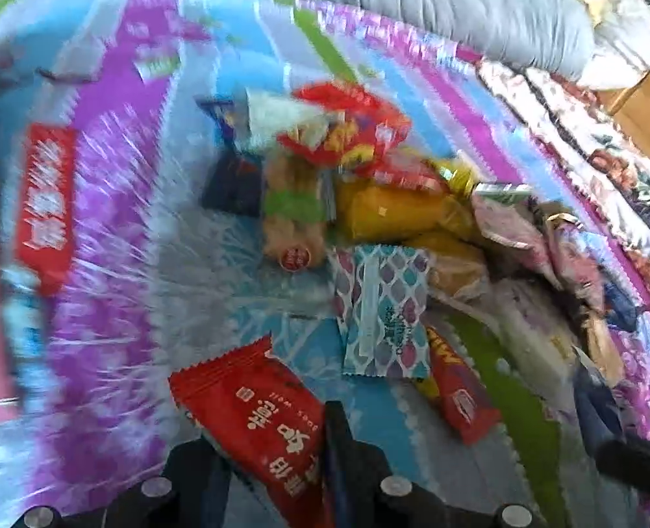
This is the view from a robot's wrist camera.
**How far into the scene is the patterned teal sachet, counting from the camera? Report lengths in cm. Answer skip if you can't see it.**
approximately 19.4 centimetres

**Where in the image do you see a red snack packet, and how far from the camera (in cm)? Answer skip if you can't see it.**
(265, 418), 9.4 centimetres

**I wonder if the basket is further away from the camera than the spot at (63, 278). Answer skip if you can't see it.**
skip

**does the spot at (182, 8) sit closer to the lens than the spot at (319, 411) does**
nope

